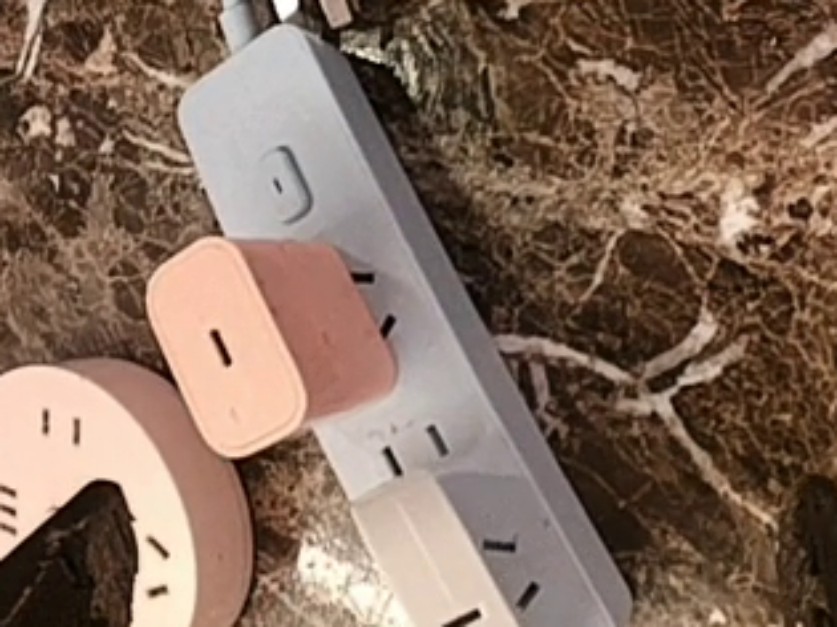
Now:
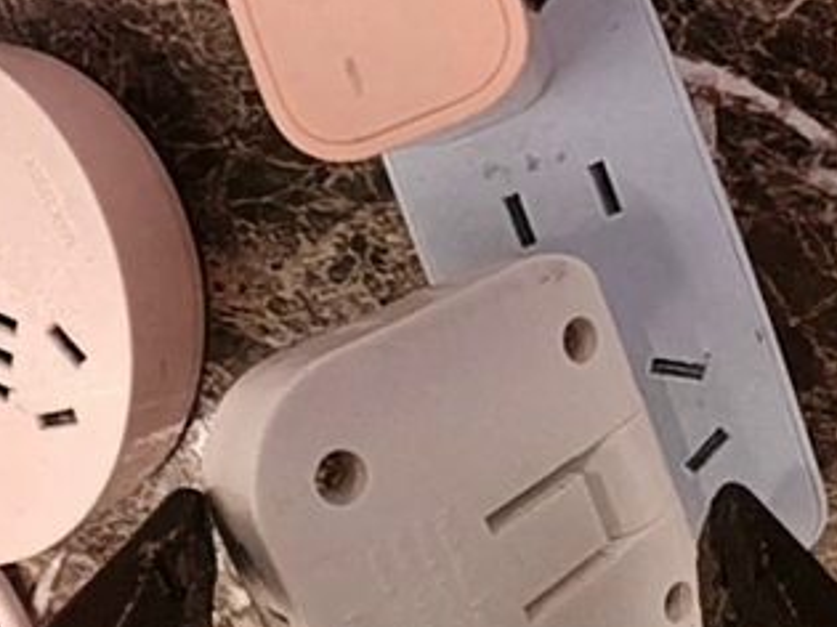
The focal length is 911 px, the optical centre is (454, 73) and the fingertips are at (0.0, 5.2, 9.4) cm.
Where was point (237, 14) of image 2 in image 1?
[181, 386]
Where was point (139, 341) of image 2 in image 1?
[200, 547]
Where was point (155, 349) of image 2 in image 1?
[212, 549]
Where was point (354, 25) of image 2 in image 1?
[231, 391]
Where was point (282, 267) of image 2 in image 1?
[294, 488]
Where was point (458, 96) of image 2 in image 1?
[280, 425]
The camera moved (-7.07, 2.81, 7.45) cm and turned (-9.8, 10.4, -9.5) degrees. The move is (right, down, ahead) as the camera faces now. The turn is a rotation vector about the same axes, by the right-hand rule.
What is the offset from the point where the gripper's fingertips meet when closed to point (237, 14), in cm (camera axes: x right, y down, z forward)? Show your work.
In image 1: (181, 386)
Lens distortion: too large to triangulate
Estimated depth ≈ 9.0 cm
Right of the camera = (x - centre x) · depth / focal length = (237 - 454) · 9.0 / 911 = -2.1 cm
Down from the camera = (y - centre y) · depth / focal length = (14 - 73) · 9.0 / 911 = -0.6 cm
Offset = (right, down, depth) - fingertips = (-2.1, -0.6, 9.0) - (0.0, 5.2, 9.4) = (-2.1, -5.8, -0.4) cm
Between the fingers? no
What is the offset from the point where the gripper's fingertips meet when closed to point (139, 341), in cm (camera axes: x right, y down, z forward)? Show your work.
In image 1: (200, 547)
Lens distortion: too large to triangulate
Estimated depth ≈ 13.5 cm
Right of the camera ≈ -5.0 cm
Down from the camera ≈ 4.3 cm
Offset = (right, down, depth) - fingertips = (-5.0, 4.3, 13.5) - (0.0, 5.2, 9.4) = (-5.0, -0.9, 4.1) cm
Between the fingers? no
